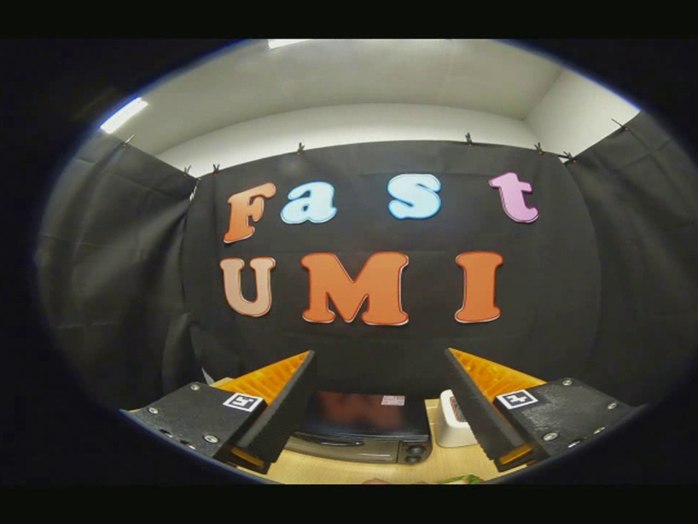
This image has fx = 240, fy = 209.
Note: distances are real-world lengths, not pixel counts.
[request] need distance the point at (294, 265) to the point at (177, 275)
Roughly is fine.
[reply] Around 0.74 m, point to point.
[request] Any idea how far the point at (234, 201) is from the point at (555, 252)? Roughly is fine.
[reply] Best guess: 1.41 m.
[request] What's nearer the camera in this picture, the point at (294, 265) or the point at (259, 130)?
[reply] Looks like the point at (294, 265).
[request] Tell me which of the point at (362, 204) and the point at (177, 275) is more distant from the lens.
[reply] The point at (177, 275) is more distant.
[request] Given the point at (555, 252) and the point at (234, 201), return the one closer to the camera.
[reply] Closer: the point at (555, 252)
